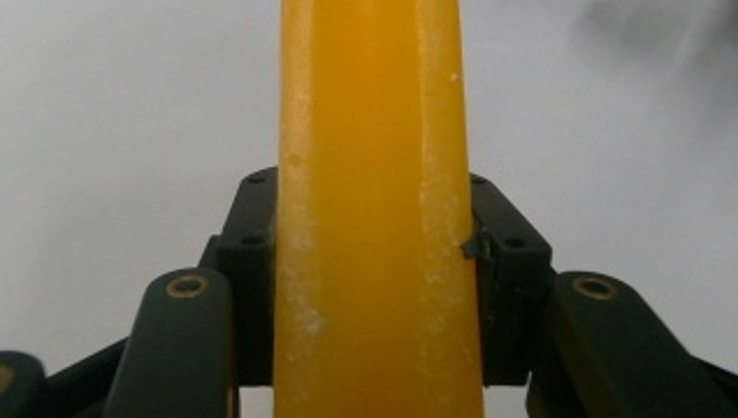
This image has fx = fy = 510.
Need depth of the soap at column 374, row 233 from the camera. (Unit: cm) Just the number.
8.1
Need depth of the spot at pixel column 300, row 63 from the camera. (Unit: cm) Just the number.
9.1
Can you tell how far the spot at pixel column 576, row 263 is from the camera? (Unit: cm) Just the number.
19.9
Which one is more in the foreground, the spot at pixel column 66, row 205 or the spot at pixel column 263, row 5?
spot at pixel column 66, row 205
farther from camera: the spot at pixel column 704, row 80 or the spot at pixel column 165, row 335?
spot at pixel column 704, row 80
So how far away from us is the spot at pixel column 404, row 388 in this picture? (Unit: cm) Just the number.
7.4
